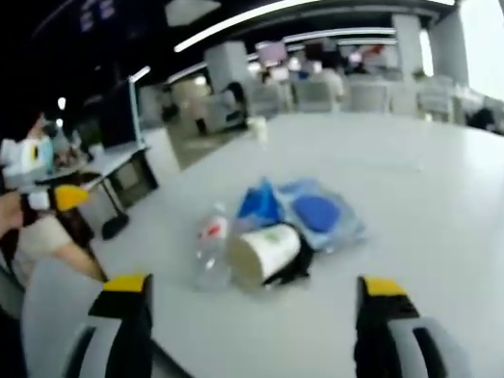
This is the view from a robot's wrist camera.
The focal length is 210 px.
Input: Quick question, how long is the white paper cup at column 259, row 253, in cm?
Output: 10.2 cm
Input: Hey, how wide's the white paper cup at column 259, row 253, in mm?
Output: 59 mm
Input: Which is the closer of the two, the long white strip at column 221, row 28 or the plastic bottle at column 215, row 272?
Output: The plastic bottle
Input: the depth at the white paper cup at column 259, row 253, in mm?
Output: 232 mm
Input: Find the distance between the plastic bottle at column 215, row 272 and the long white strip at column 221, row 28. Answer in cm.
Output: 485.9 cm
